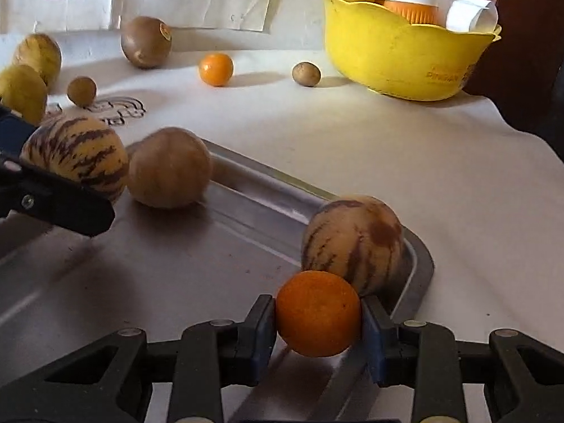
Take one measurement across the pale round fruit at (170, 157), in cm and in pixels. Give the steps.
Real size ≈ 4.5 cm
Edges: (170, 127), (170, 208)
Size in the image = 208 − 127 = 81 px
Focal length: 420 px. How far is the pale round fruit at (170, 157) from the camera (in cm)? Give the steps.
Distance = focal length × real size ÷ size in the image = 420 × 4.5 ÷ 81 = 23.3 cm
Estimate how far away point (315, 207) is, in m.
0.248
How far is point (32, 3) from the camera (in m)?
0.332
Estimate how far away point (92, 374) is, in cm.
7.4
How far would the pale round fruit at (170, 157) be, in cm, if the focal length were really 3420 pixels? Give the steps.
Distance = focal length × real size ÷ size in the image = 3420 × 4.5 ÷ 81 = 190.0 cm
